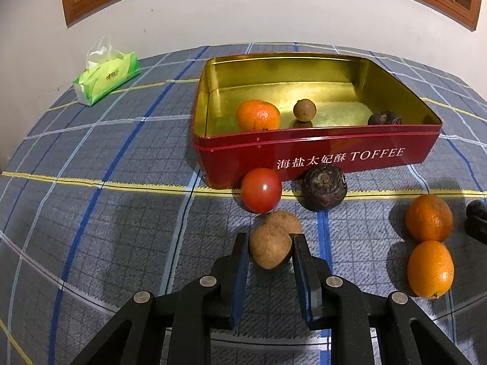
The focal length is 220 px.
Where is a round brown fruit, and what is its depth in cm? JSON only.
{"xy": [270, 257], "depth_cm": 10.7}
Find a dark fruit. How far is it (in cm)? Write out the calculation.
Location: (324, 189)
Opposite edges: (323, 163), (324, 210)
Apparent size = sqrt((324 - 323)^2 + (210 - 163)^2) = 47 px
Actual size: about 3.4 cm
Depth = focal length * actual size / apparent size = 220 * 3.4 / 47 = 15.9 cm
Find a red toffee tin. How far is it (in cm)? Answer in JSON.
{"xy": [340, 155], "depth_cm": 16.8}
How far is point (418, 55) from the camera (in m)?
0.558
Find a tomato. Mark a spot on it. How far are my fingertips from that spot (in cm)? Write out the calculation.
Where the fingertips would meet: at (270, 239), depth: about 13.1 cm
Tomato: at (262, 189), depth: about 14.4 cm
Forward = object depth - fingertip depth = 14.4 - 13.1 = 1.3 cm
Right of the fingertips: about -0.5 cm
Down from the fingertips: about -3.0 cm
Total distance = sqrt(forward^2 + right^2 + down^2) = sqrt(1.3^2 + (-0.5)^2 + (-3.0)^2) = 3.3 cm
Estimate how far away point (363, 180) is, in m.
0.182
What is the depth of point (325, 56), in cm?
26.8
